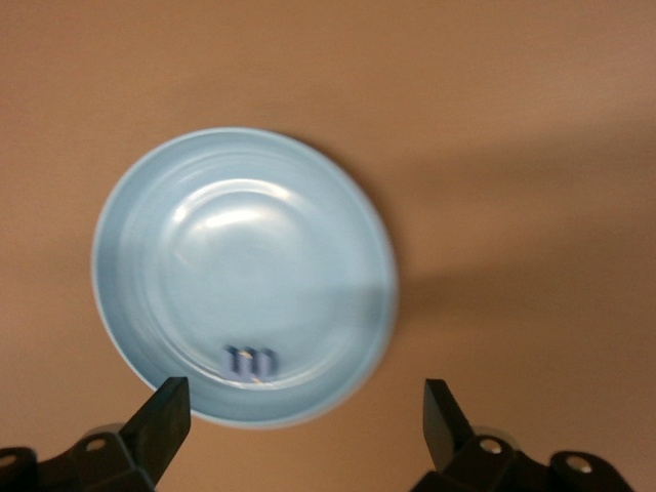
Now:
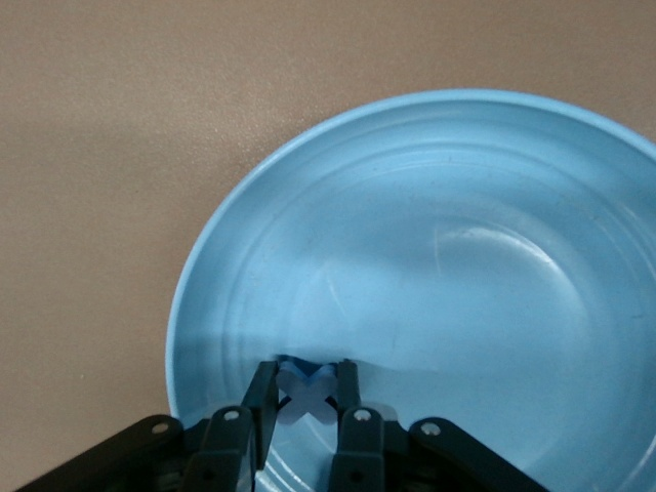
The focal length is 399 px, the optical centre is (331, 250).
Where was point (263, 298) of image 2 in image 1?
[147, 274]
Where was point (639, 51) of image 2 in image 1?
[272, 80]
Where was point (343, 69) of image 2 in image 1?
[140, 141]
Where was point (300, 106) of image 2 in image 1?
[127, 167]
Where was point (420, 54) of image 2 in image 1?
[172, 120]
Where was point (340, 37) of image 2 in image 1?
[132, 126]
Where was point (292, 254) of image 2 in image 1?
[151, 245]
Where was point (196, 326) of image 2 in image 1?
[113, 298]
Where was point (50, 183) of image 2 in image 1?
[23, 253]
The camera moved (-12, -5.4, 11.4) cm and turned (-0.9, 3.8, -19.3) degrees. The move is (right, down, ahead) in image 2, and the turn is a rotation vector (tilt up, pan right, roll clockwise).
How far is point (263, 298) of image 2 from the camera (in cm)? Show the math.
Same point in image 1: (147, 274)
Lens distortion: small
Without the rotation = (147, 274) rotated by (0.9, -3.8, 19.3) degrees = (118, 200)
Parallax in x = 118 - 263 = -145 px
Pixels from centre = 118 - 331 = -213 px
Depth = (focal length * move right - pixels from centre * move ahead) / parallax = (399 * (-12) - (-213) * 11.4) / (-145) = (-4788 - (-2428.2)) / (-145) = -2359.8 / (-145) = 16.3 cm
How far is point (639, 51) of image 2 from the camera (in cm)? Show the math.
Same point in image 1: (272, 80)
Lens distortion: small
Without the rotation = (272, 80) rotated by (0.9, -3.8, 19.3) degrees = (306, 57)
Parallax in x = 306 - 639 = -333 px
Pixels from centre = 306 - 331 = -25 px
Depth = (focal length * move right - pixels from centre * move ahead) / parallax = (399 * (-12) - (-25) * 11.4) / (-333) = (-4788 - (-285)) / (-333) = -4503 / (-333) = 13.5 cm
